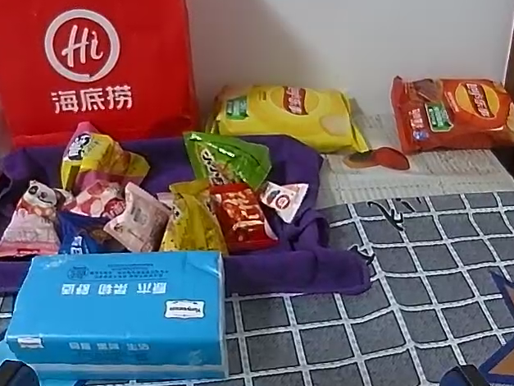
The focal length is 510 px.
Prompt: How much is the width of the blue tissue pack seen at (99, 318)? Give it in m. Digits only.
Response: 0.095

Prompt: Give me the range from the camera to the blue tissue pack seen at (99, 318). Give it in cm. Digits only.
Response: 33.5

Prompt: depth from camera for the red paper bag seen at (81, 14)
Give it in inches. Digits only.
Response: 18.7

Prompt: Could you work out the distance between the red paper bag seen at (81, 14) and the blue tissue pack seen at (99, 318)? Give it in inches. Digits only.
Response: 12.7

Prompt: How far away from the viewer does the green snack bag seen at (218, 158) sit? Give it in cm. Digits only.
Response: 48.8

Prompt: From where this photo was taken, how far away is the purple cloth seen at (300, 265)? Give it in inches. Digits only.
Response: 16.1

